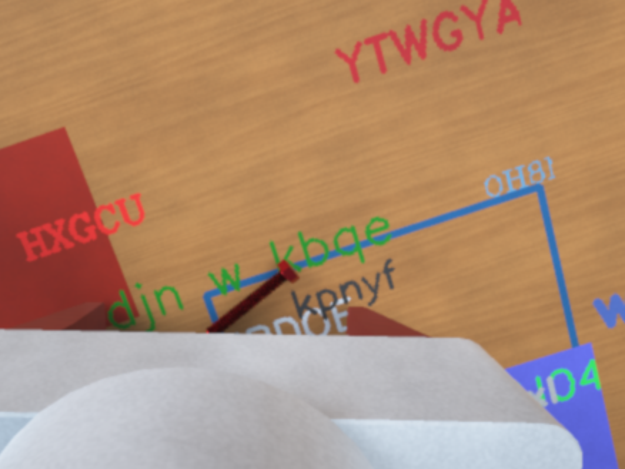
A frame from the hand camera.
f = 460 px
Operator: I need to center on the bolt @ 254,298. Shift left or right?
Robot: right
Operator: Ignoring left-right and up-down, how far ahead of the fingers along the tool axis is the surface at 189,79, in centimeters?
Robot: 0.5 cm
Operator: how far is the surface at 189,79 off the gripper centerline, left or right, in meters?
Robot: 0.012 m left
